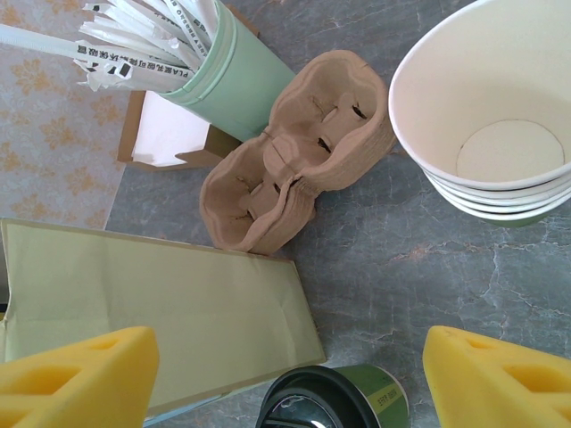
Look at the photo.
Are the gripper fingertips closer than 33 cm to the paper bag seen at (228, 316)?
yes
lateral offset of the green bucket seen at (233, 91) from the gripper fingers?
5.4 cm to the left
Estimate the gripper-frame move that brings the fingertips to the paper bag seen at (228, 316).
4.6 cm to the left, 11.3 cm down and 13.2 cm forward
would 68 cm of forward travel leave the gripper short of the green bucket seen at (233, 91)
no
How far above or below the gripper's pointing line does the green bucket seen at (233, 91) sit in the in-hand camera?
3.0 cm up
